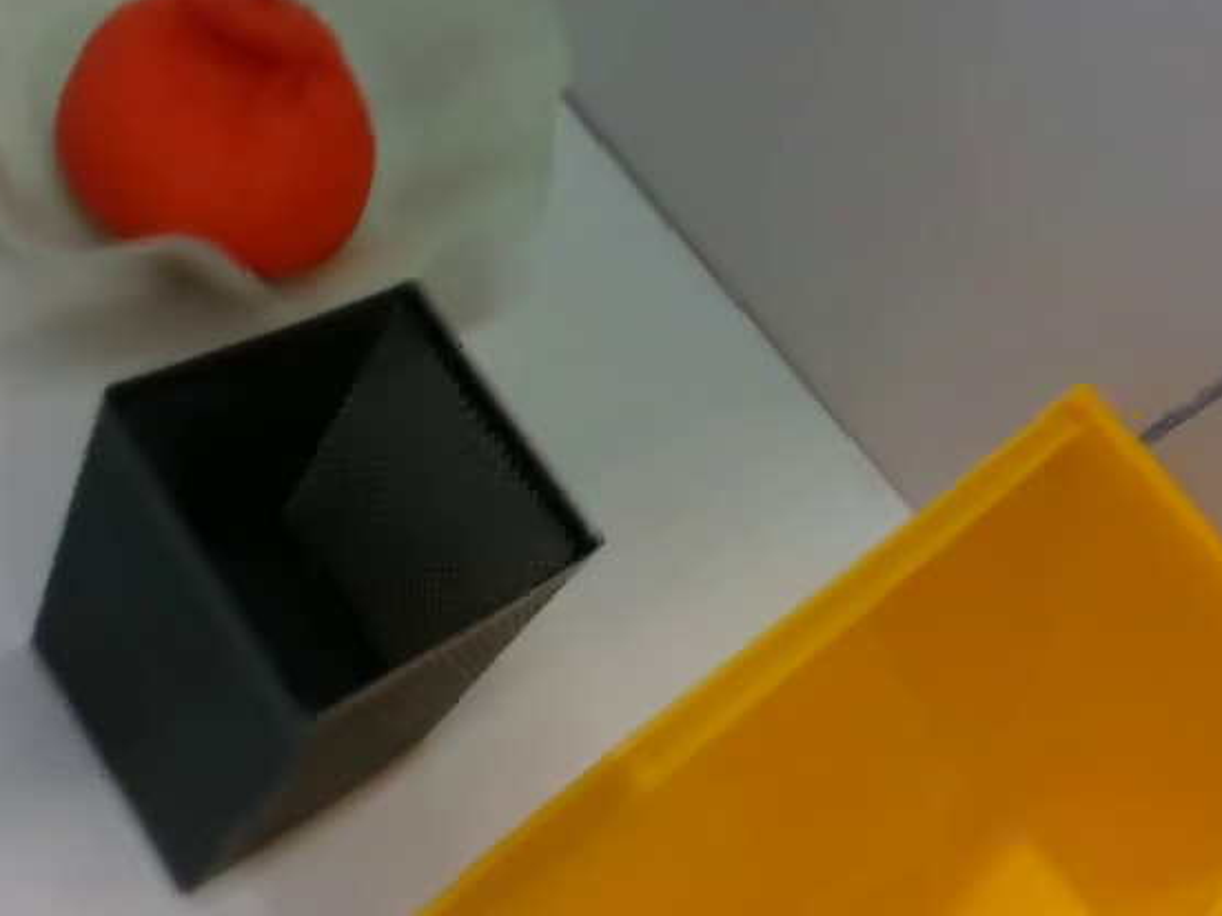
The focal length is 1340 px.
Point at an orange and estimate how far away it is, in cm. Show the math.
Pixel: (214, 116)
Endpoints: (74, 195), (356, 81)
Apparent size = √((356 - 74)² + (195 - 81)²) = 304 px
Real size ≈ 8.4 cm
Depth = focal length · real size / apparent size = 1340 · 8.4 / 304 = 37.0 cm
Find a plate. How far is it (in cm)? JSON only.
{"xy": [504, 98], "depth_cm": 46.1}
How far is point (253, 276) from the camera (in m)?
0.38
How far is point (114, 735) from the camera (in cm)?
30.1
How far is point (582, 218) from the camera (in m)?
0.48
